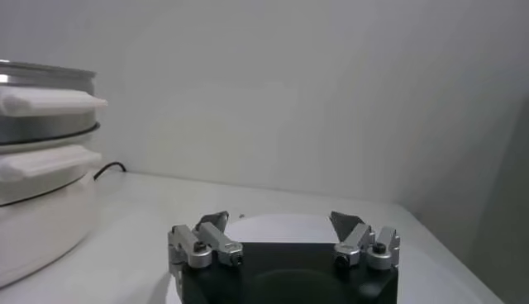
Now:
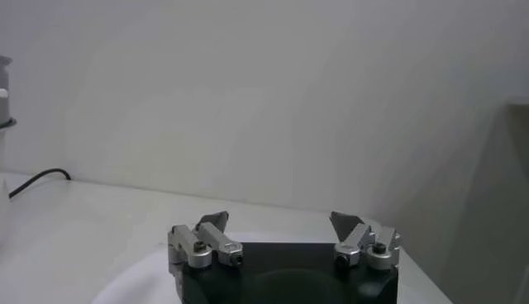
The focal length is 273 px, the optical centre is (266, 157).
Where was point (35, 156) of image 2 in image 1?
[96, 152]
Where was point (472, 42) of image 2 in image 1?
[499, 33]
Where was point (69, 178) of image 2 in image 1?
[124, 170]
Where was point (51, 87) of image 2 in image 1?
[109, 91]
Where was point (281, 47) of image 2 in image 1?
[311, 47]
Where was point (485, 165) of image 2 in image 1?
[512, 152]
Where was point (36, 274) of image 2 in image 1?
[125, 245]
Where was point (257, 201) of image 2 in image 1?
[290, 189]
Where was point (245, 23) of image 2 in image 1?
[278, 26]
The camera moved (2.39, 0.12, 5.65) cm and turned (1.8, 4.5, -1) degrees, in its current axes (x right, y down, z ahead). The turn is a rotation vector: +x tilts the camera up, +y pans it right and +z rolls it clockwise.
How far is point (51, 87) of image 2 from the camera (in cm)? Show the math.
Same point in image 1: (109, 91)
Lens distortion: small
With the camera's turn undone = (109, 91) rotated by (-1.8, -4.5, 1) degrees = (82, 94)
Shift in x = 82 − 51 = 31 px
Pixels from centre = 82 − 266 = -184 px
Depth = (focal length × move right − pixels from centre × move ahead) / shift = (273 × 2.39 − (-184) × 5.65) / 31 = (652.47 − (-1039.6)) / 31 = 1692.07 / 31 = 54.6 cm
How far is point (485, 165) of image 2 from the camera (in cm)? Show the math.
Same point in image 1: (512, 152)
Lens distortion: small
With the camera's turn undone = (512, 152) rotated by (-1.8, -4.5, 1) degrees = (476, 164)
Shift in x = 476 − 485 = -9 px, too small to triangulate
Depth by eye ≈ 55.3 cm
